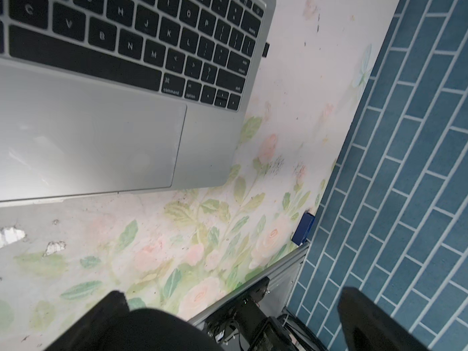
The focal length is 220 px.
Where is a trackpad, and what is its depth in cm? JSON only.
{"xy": [77, 136], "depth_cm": 17.0}
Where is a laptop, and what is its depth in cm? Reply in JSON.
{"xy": [90, 57], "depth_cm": 15.5}
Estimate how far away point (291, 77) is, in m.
0.323
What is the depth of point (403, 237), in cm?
53.0
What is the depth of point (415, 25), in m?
0.465
